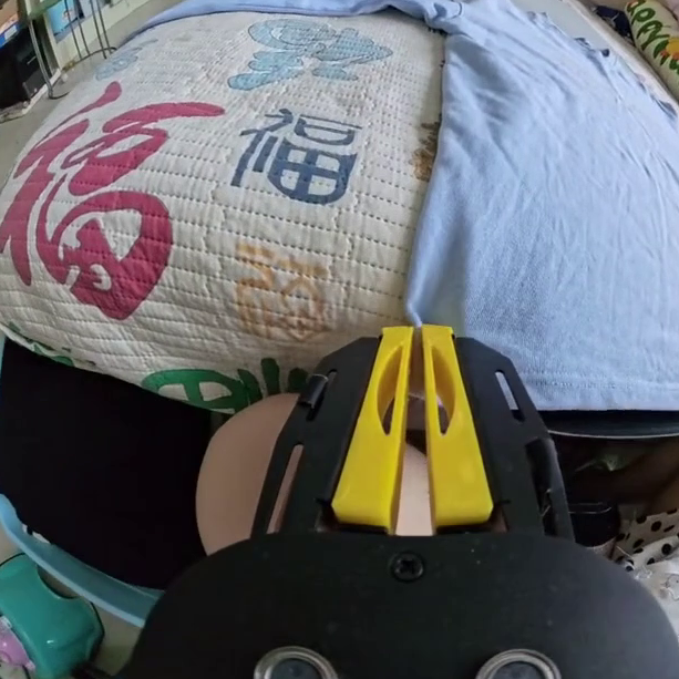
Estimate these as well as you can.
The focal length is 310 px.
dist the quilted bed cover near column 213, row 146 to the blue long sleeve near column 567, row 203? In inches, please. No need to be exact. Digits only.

15

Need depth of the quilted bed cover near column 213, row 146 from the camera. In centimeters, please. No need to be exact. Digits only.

26

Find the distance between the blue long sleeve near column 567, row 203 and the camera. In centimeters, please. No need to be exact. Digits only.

26

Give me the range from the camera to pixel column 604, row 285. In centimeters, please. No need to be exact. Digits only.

24

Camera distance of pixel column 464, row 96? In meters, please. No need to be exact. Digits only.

0.30

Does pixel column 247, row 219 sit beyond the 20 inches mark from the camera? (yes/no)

No

